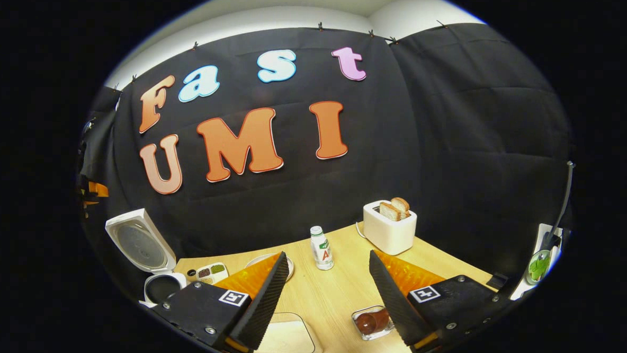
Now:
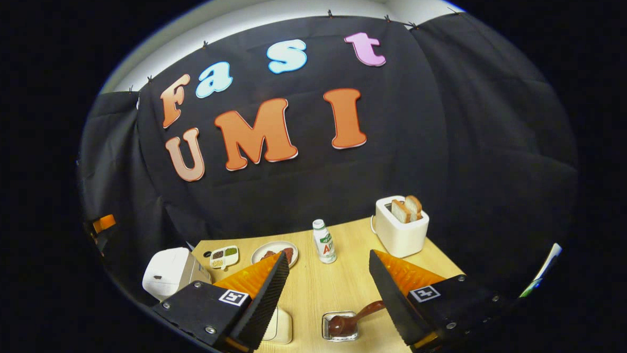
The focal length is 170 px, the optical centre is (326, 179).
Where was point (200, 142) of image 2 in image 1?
[179, 151]
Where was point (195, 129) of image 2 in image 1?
[174, 136]
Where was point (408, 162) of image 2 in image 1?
[385, 170]
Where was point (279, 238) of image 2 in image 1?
[268, 251]
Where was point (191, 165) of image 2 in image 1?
[167, 176]
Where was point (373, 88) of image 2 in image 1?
[354, 101]
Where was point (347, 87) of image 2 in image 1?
[331, 100]
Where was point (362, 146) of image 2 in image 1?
[343, 156]
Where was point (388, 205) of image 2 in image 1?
[376, 208]
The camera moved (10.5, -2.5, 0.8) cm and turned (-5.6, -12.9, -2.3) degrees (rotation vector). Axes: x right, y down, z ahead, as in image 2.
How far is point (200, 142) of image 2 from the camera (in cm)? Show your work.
Same point in image 1: (179, 151)
Lens distortion: too large to triangulate
Depth ≈ 67.7 cm
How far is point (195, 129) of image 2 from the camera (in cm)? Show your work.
Same point in image 1: (174, 136)
Lens distortion: too large to triangulate
Depth ≈ 64.7 cm
